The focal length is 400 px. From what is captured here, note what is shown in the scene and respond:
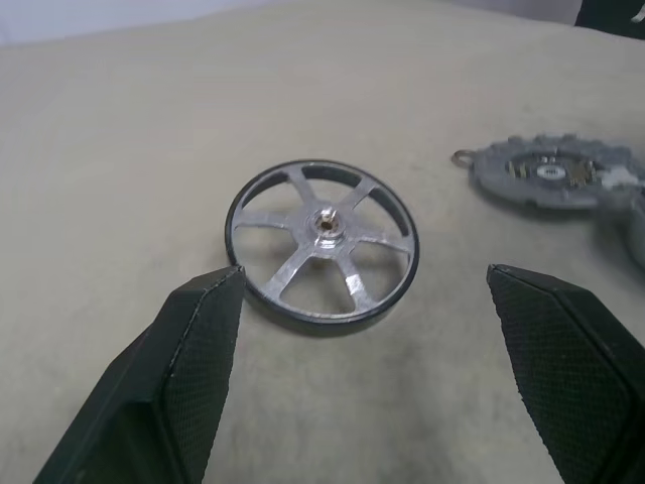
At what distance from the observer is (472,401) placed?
13.4 centimetres

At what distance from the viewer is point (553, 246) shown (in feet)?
0.629

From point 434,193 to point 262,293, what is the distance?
0.414 ft

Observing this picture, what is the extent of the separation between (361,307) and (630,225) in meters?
0.154

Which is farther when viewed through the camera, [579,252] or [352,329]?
[579,252]

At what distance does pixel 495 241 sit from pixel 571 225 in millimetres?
47

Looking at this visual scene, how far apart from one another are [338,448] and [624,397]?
8.5 cm

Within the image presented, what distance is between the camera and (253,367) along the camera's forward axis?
143mm

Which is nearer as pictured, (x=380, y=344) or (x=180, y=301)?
(x=180, y=301)

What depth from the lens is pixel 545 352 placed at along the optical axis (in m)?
0.076

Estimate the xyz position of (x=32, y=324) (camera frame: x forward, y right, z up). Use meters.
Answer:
(0.154, -0.114, -0.030)

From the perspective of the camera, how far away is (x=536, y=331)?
0.261 ft

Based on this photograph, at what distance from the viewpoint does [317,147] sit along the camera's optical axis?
0.267 m

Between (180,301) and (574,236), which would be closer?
(180,301)

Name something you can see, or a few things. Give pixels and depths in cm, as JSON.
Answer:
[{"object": "rotor", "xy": [323, 243], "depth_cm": 15.3}]

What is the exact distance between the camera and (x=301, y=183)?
0.537 feet

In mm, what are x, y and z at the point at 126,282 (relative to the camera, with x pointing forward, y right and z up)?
(170, -85, -15)

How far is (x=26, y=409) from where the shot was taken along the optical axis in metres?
0.128
